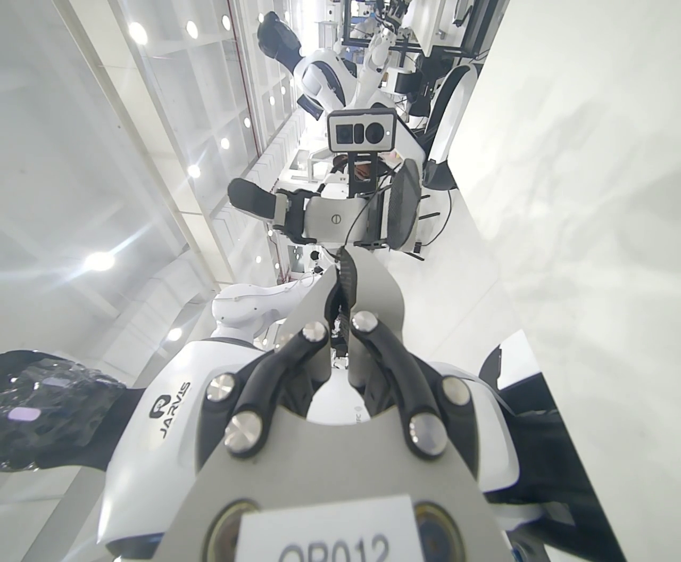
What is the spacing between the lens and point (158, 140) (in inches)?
131.70

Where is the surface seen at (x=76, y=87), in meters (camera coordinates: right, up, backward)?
(-2.986, 2.012, -2.594)

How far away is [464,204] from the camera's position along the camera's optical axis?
1834mm

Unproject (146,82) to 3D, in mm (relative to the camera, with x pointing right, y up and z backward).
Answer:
(-2431, 2282, -2883)

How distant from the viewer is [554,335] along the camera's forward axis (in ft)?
0.684

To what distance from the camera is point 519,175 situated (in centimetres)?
27.6

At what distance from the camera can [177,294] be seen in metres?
4.395

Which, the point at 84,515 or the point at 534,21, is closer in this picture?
the point at 534,21

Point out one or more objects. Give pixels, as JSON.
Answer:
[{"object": "tie", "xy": [365, 206]}]

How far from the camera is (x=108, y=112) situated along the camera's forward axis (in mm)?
2950

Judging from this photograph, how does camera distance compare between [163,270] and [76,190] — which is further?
[163,270]

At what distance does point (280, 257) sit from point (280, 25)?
5222mm

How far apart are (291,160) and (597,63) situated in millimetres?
6679

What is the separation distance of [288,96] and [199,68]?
8.442 feet

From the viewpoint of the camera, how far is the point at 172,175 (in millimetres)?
3707

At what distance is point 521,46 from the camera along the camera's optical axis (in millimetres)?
295

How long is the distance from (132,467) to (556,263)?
0.557m

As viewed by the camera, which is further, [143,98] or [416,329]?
[143,98]
